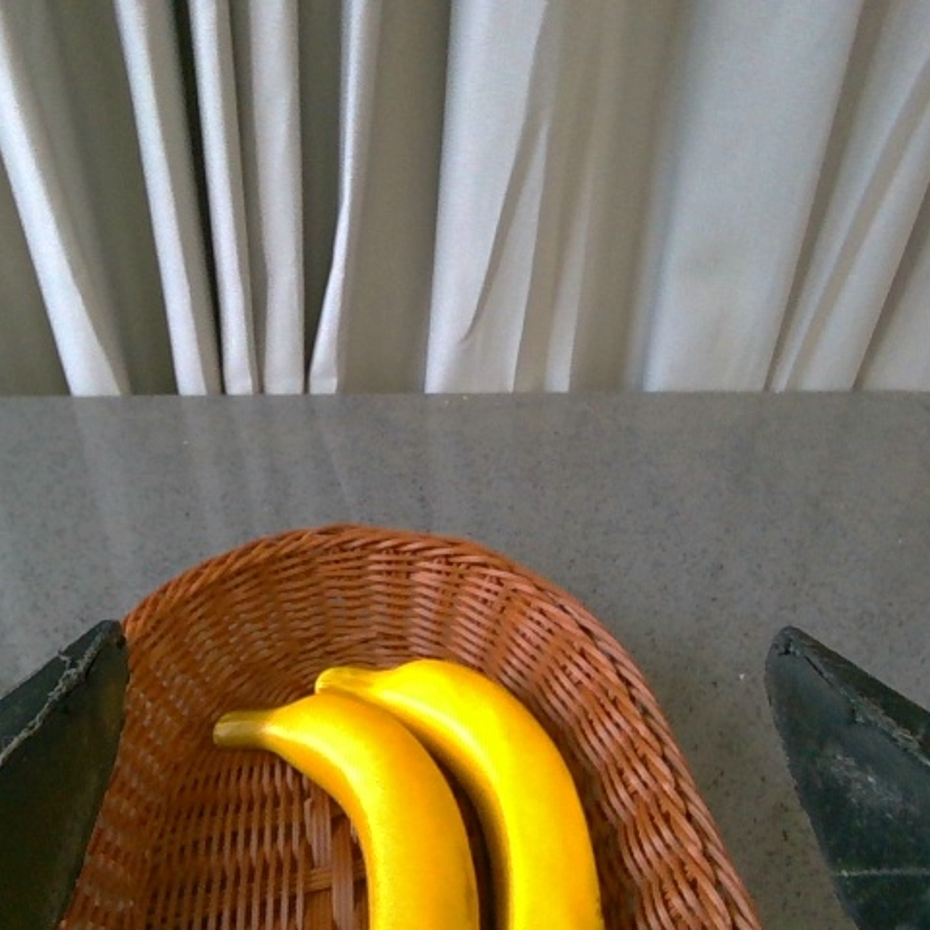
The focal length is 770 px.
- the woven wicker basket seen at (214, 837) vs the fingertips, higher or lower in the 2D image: lower
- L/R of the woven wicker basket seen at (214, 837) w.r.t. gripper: left
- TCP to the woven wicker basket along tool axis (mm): 122
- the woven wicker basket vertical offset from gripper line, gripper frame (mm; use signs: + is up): -218
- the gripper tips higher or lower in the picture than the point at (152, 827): higher
